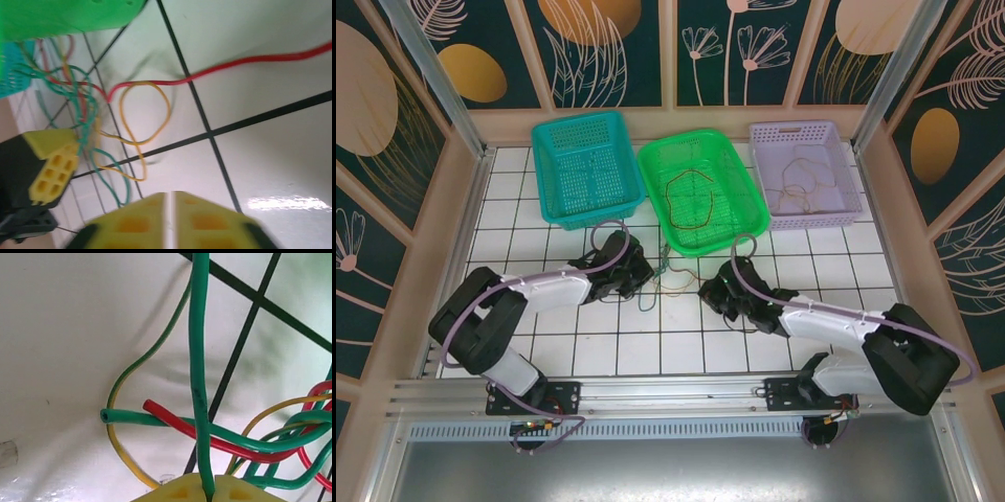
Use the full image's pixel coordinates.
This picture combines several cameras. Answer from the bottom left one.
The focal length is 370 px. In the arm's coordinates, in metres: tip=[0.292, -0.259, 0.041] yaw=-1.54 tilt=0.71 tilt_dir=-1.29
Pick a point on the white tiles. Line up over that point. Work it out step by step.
White tiles: at (46, 319)
Where the gripper would land: (144, 445)
Gap right in the picture ≈ -0.024 m
Gap up in the picture ≈ 0.043 m
Picture right, in the arm's axes = (cos(yaw), sin(yaw)) = (cos(-1.54), sin(-1.54)) = (0.031, -1.000)
Picture up, in the arm's axes = (-sin(yaw), cos(yaw)) = (1.000, 0.031)
Move = gap right × picture right + gap up × picture up = -0.024 × (0.031, -1.000) + 0.043 × (1.000, 0.031) = (0.042, 0.025) m
New position = tip + move = (0.292, -0.259) + (0.042, 0.025) = (0.334, -0.234) m
Length of the move = √(0.042² + 0.025²) = 0.049 m
Lined up before the move (within 0.02 m)? 0.049 ≥ 0.02, so no
